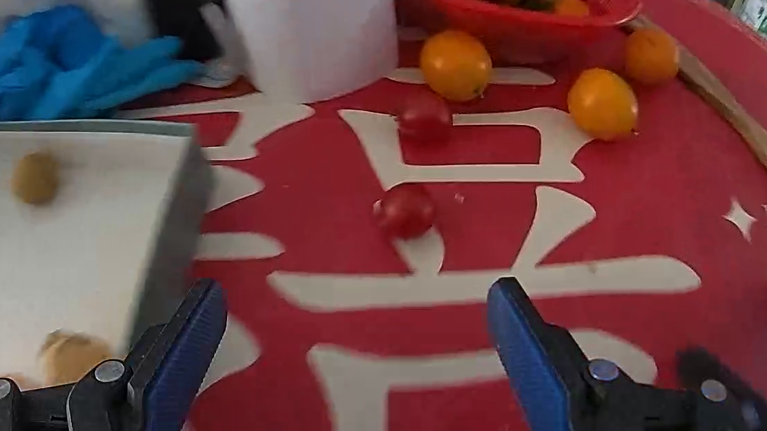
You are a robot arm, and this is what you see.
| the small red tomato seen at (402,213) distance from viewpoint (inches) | 6.1 |
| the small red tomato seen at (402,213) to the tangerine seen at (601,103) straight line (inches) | 4.3 |
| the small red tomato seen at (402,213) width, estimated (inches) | 0.9 |
